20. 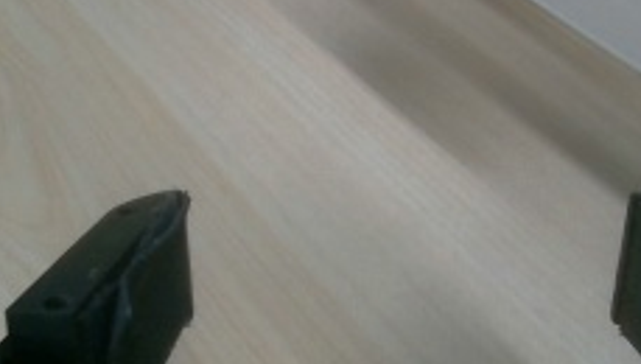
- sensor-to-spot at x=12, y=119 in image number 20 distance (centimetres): 19.2
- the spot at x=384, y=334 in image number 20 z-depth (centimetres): 14.8
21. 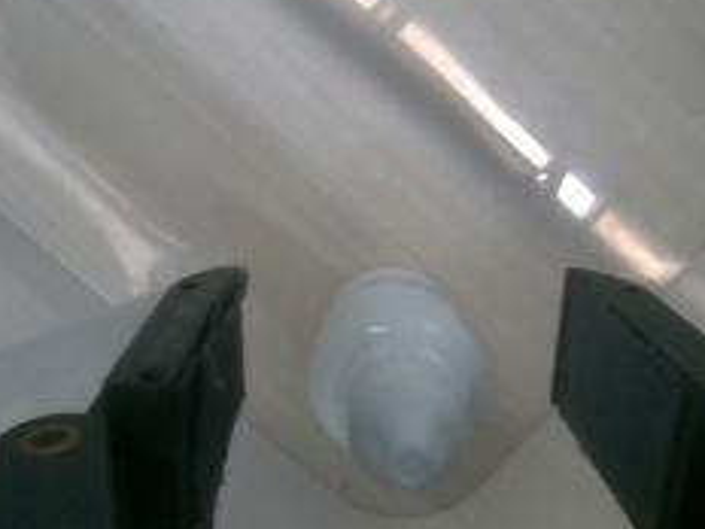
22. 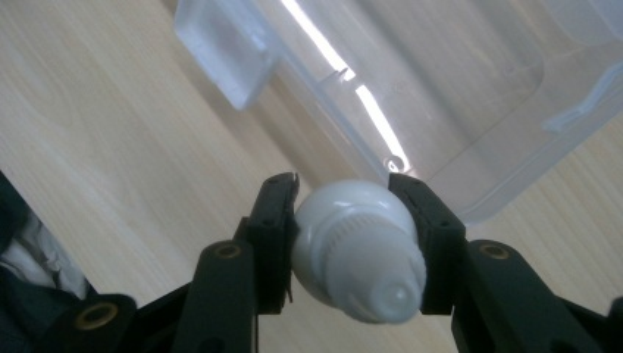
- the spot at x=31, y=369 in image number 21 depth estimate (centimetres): 17.2
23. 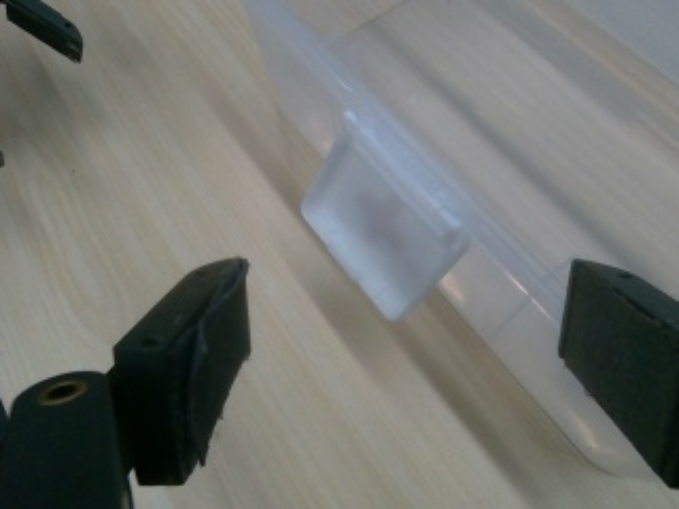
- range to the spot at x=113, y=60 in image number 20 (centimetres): 19.7
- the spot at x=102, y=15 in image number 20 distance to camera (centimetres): 20.6
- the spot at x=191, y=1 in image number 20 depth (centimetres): 20.3
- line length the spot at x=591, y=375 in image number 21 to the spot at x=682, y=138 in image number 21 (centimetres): 9.3
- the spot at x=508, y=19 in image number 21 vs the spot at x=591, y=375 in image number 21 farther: spot at x=508, y=19 in image number 21
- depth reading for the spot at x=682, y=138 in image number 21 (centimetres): 16.1
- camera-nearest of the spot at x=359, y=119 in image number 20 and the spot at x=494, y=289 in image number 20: spot at x=494, y=289 in image number 20
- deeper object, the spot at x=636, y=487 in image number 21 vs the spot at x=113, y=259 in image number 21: spot at x=113, y=259 in image number 21
